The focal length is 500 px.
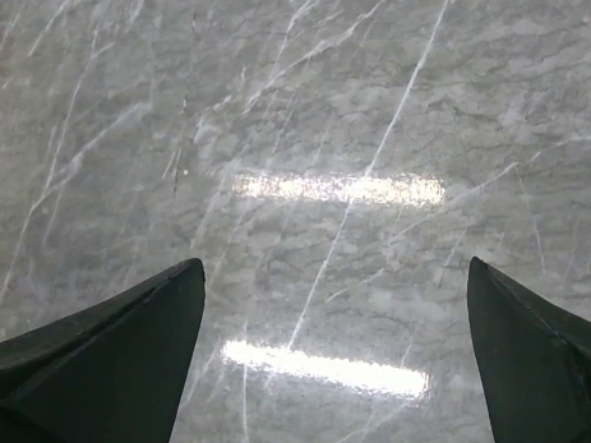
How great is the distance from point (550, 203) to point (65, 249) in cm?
39.3

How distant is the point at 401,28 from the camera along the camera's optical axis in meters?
0.329

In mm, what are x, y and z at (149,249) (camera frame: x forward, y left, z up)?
(415, 115, -22)

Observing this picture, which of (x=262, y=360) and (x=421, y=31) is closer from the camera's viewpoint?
(x=421, y=31)

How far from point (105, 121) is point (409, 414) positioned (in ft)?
1.120

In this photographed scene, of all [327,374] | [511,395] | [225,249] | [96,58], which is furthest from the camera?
[96,58]

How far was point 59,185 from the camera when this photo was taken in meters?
0.469

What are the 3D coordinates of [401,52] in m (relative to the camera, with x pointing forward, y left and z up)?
(0.328, -0.071, 0.113)

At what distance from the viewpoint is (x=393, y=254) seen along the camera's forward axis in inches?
12.61

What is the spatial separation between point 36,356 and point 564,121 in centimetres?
28.8

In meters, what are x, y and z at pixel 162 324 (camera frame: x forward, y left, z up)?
(0.124, 0.031, -0.025)

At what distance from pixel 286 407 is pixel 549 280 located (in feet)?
0.631

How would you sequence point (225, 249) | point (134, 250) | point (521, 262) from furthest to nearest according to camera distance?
1. point (134, 250)
2. point (225, 249)
3. point (521, 262)

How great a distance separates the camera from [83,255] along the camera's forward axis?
44.8 centimetres

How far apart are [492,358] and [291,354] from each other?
243 mm

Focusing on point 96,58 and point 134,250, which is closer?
point 134,250

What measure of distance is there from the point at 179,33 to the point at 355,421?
0.327m

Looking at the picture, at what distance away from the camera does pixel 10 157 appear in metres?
0.503

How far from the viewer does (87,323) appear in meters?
0.101

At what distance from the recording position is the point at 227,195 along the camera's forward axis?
384 millimetres

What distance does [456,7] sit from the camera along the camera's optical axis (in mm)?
313

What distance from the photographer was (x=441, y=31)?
317 mm

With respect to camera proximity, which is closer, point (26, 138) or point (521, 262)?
point (521, 262)
